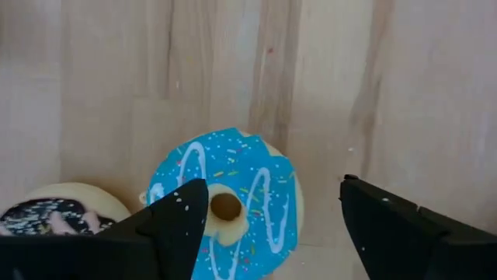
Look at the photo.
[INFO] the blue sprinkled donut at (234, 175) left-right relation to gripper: Left
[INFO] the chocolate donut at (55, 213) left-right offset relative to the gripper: 11.7 cm to the left
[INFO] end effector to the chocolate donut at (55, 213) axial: 1.6 cm
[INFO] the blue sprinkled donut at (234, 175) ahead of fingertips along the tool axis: 0.9 cm
